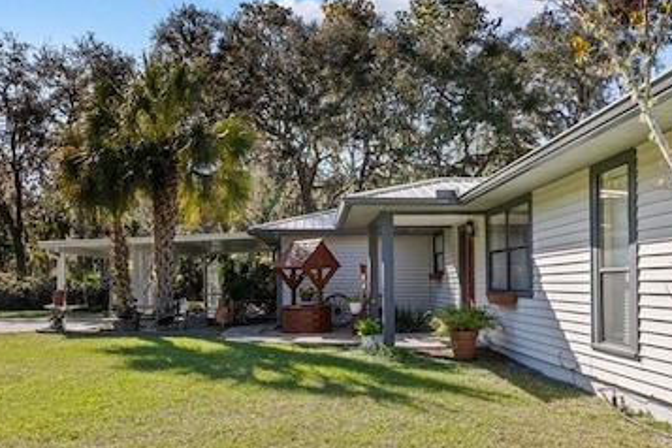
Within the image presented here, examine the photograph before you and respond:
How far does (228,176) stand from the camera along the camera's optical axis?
14.6m

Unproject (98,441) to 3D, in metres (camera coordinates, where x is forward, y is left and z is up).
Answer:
(5.38, 2.01, -1.85)

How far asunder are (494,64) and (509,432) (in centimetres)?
2085

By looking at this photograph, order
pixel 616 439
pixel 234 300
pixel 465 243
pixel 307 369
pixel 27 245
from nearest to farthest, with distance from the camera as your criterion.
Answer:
pixel 616 439
pixel 307 369
pixel 465 243
pixel 234 300
pixel 27 245

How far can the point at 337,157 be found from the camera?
2658cm

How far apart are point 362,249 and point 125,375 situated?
370 inches

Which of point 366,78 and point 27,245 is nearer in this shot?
point 366,78

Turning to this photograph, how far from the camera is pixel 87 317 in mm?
20491

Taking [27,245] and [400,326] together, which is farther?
[27,245]

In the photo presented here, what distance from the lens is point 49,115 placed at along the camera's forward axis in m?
26.5

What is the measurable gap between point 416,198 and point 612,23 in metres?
7.75

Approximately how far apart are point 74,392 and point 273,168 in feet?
61.9

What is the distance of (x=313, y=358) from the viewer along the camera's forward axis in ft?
33.2

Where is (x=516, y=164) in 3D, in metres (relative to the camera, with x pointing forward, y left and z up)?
(7.50, -2.07, 0.67)

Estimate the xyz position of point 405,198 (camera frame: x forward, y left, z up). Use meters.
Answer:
(9.75, -1.04, 0.36)

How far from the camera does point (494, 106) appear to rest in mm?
24246

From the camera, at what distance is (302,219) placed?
16050mm

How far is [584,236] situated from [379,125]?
1834 centimetres

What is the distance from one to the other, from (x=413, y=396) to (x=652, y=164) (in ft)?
11.1

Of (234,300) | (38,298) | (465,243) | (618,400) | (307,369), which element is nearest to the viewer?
(618,400)

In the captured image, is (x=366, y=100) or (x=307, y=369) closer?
(x=307, y=369)

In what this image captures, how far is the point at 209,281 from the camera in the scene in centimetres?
2133

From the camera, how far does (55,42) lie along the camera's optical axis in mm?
26510
